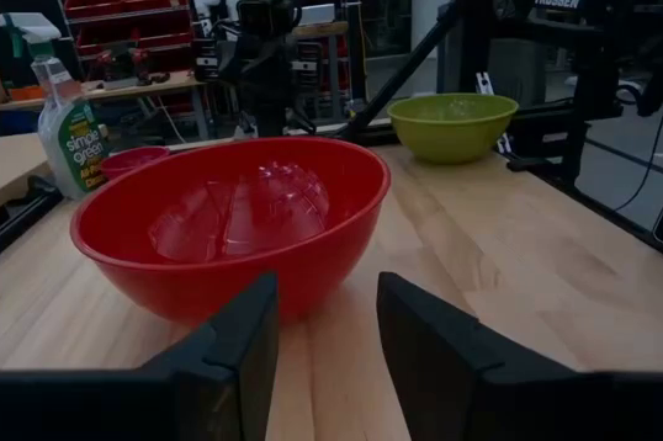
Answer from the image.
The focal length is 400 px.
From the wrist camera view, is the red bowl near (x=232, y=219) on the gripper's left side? yes
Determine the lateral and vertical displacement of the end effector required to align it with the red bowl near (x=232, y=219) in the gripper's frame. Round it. You'd move 8 centimetres left and 8 centimetres down.
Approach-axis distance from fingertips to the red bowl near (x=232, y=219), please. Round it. About 28 centimetres, forward only.
